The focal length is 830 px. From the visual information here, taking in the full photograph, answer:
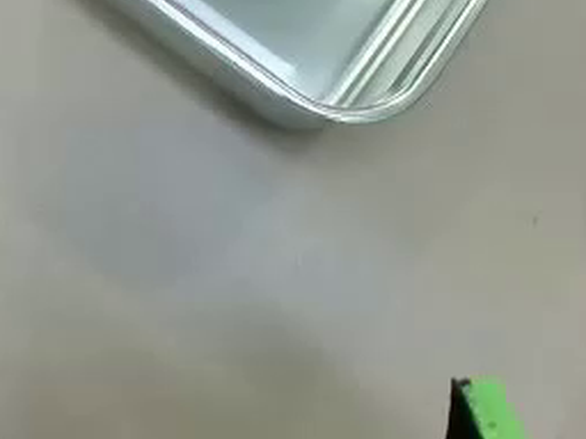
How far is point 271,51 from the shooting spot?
0.260 metres

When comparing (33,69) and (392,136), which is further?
(392,136)

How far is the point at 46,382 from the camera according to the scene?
0.236 metres

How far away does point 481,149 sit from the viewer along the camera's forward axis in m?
0.279

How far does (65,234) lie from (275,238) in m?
0.065

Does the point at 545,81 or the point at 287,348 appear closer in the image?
the point at 287,348

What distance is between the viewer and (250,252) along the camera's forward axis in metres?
0.255

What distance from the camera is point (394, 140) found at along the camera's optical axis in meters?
0.271

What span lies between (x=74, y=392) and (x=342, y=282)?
90mm

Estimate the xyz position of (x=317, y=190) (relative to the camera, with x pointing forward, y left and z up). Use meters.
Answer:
(0.262, -0.008, 0.009)

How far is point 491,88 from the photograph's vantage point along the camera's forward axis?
0.282 m

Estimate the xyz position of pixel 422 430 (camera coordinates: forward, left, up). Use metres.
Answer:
(0.265, -0.043, -0.069)

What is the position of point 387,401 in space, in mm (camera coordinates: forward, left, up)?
(263, -31, -59)

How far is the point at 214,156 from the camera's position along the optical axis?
0.835ft

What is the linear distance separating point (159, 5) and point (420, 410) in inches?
5.99

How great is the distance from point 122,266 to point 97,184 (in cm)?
2.6

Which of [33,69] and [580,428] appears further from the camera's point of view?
[580,428]

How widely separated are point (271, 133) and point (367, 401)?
0.297ft

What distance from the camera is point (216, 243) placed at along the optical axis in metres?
0.253

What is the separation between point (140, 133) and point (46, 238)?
0.043m

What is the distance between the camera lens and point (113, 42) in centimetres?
24.9
